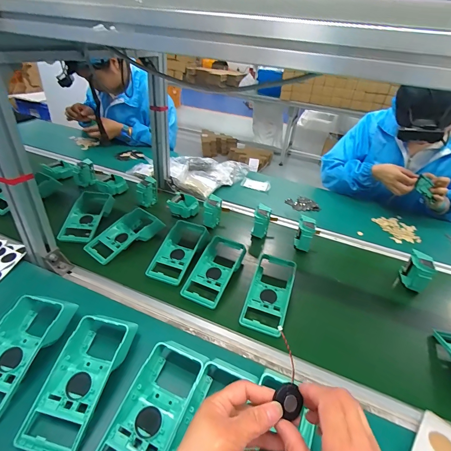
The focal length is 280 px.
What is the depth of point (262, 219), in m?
0.748
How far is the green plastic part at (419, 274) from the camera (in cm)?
65.1
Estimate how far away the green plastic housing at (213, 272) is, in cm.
63.3
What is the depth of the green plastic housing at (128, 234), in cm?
69.8
